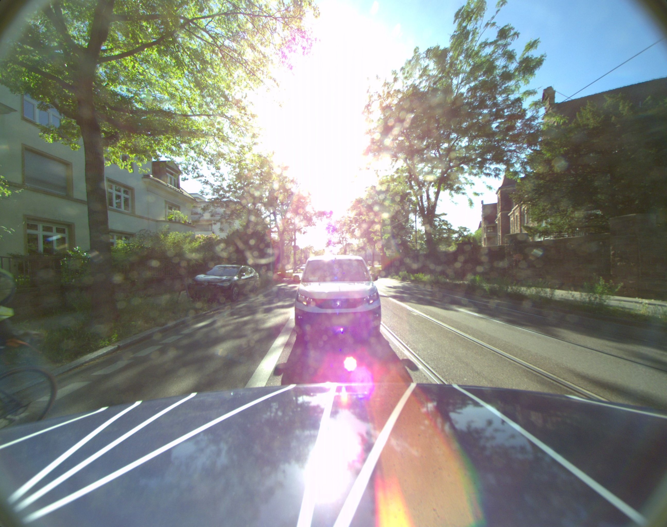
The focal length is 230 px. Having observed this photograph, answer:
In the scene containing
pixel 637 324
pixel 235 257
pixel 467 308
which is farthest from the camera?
pixel 235 257

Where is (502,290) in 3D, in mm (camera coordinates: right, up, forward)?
(6487, -936, 9064)

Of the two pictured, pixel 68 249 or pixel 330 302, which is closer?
pixel 330 302

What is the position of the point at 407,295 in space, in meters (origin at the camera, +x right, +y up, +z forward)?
(3.76, -1.49, 12.03)

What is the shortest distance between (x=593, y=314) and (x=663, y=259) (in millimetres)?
3584

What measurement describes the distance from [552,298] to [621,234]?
291cm

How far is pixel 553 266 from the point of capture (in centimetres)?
1060

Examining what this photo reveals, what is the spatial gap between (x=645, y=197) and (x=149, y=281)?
79.6 ft

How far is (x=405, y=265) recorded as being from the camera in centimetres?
3003

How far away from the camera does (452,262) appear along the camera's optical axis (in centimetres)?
1901

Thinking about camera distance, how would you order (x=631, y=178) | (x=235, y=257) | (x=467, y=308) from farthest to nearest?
(x=235, y=257), (x=631, y=178), (x=467, y=308)

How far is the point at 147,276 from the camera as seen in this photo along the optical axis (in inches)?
436

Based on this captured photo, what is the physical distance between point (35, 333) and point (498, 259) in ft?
62.7

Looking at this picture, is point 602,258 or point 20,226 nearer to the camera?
point 602,258

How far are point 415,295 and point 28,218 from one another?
1825 cm

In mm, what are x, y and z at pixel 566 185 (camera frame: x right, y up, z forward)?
(15483, 5363, 15675)

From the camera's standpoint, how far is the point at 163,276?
12.3 m

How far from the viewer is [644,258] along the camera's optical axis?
7565 millimetres

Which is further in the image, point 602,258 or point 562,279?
point 562,279

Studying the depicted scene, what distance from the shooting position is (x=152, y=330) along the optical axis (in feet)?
19.0

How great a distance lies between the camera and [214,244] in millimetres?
22738

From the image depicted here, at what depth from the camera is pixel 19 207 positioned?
33.7ft

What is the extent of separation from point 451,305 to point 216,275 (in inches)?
399
